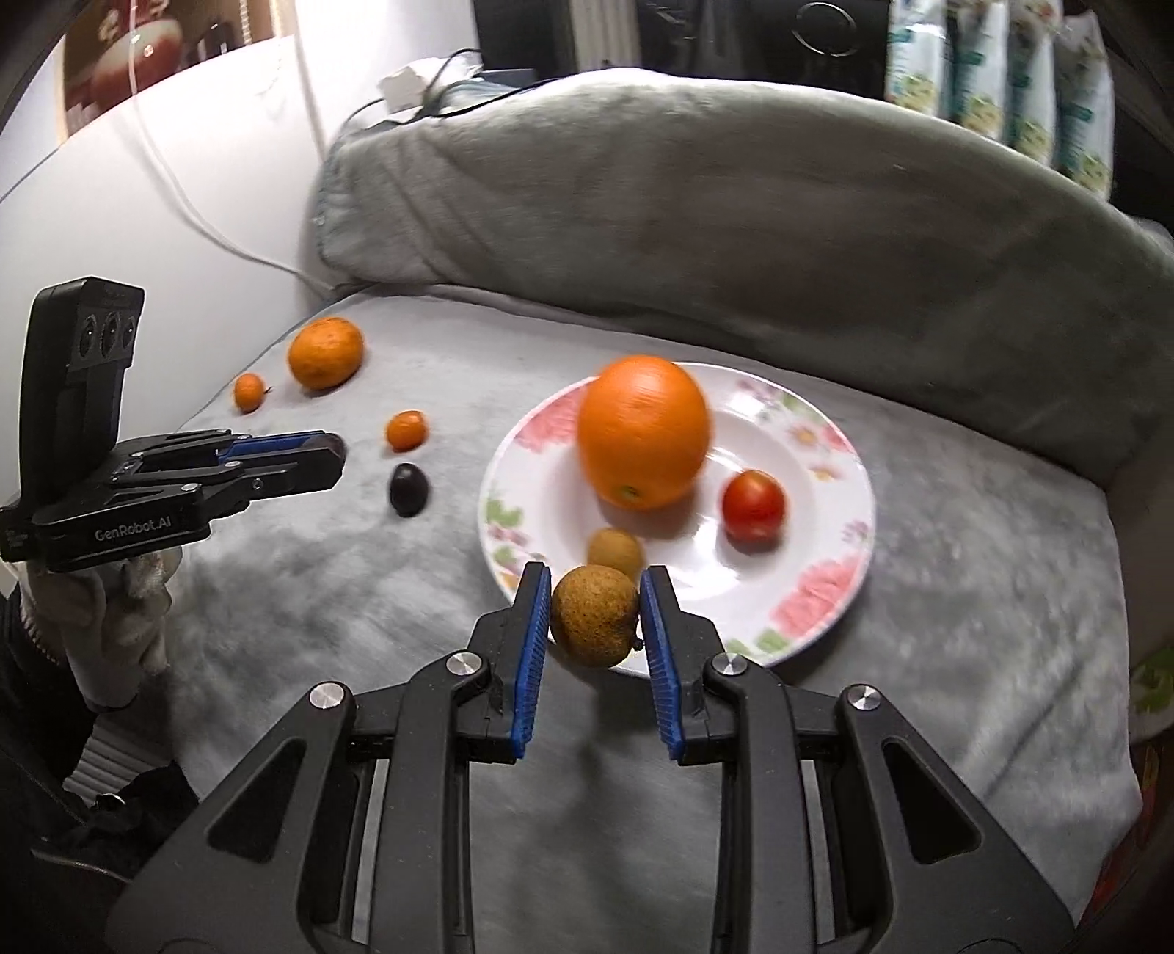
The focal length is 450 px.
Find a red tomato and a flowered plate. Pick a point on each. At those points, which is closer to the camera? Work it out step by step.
Red tomato: at (753, 505), depth ≈ 18.6 cm
Flowered plate: at (830, 588), depth ≈ 15.3 cm
Depths: 15.3 < 18.6
Closer to the camera: flowered plate
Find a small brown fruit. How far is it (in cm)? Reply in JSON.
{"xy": [593, 615], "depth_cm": 11.6}
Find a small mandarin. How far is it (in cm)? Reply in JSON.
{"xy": [250, 391], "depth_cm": 34.2}
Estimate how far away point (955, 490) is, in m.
0.201
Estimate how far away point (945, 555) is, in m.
0.176
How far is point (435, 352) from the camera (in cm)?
36.0
